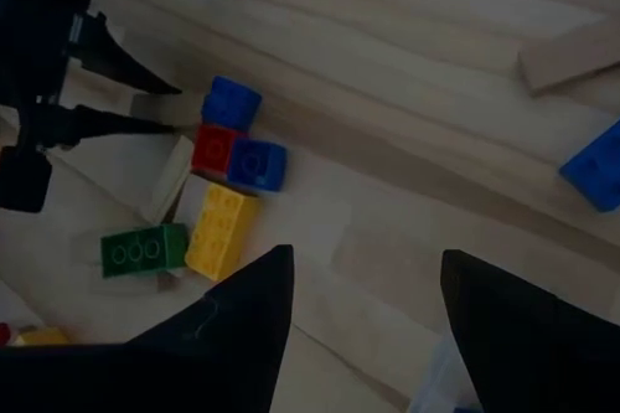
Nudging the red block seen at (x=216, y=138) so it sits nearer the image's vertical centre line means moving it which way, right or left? Right
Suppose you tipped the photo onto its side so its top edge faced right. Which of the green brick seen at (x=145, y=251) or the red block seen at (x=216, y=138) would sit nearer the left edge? The green brick
